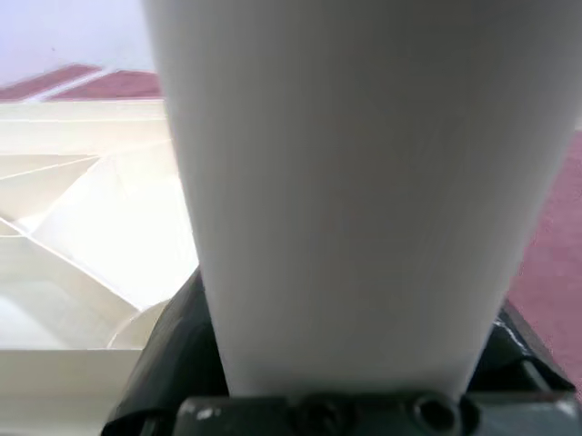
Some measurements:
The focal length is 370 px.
Relative to the camera, the spot at pixel [400, 133] sits at a depth of 0.044m.
The spot at pixel [215, 347] and the spot at pixel [330, 168] are 0.040m apart.
The camera sees the spot at pixel [330, 168] at a depth of 0.047m.
In camera coordinates, the spot at pixel [215, 347] has a depth of 0.065m.
